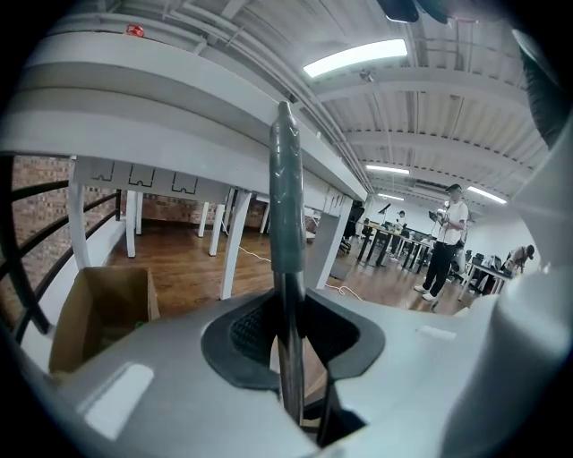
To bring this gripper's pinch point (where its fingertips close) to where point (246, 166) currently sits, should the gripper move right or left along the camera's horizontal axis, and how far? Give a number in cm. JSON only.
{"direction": "left", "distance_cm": 4.5}

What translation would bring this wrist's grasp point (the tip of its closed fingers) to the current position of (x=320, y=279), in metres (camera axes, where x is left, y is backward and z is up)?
(-0.067, -0.195, -0.074)

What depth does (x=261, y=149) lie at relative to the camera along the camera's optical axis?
0.113 m

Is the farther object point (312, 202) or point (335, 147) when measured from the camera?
point (335, 147)

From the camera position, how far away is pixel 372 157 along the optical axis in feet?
11.960

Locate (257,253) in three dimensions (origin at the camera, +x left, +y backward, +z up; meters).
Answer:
(0.367, -1.549, -0.324)

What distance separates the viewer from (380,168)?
3.076m

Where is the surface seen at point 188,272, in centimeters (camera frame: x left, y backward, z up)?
(73.0, -82.7, -33.9)

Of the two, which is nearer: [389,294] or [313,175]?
[313,175]

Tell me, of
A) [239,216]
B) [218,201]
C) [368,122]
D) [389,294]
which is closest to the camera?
[218,201]

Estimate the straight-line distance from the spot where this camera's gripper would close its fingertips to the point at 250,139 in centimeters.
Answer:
13.5

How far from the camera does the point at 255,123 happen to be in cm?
8.6

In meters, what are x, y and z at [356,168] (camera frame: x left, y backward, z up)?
(-2.243, -3.997, 1.901)

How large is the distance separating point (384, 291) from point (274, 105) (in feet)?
6.736

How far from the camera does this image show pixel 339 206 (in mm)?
260

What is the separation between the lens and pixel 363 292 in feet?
4.234

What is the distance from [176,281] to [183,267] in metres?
0.183

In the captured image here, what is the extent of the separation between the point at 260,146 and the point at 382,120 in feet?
10.828

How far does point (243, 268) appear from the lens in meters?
1.145

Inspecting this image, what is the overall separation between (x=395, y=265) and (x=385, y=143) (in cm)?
298.4

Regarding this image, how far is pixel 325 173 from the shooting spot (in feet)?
0.551

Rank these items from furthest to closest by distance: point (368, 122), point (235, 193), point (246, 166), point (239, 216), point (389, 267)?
1. point (389, 267)
2. point (368, 122)
3. point (235, 193)
4. point (239, 216)
5. point (246, 166)

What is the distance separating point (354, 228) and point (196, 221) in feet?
8.874

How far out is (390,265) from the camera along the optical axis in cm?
281.0

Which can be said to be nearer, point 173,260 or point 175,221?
point 173,260

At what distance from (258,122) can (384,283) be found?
2.343m

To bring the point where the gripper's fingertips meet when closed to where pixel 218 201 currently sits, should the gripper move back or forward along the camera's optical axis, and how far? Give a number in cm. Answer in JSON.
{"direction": "forward", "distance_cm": 30.0}
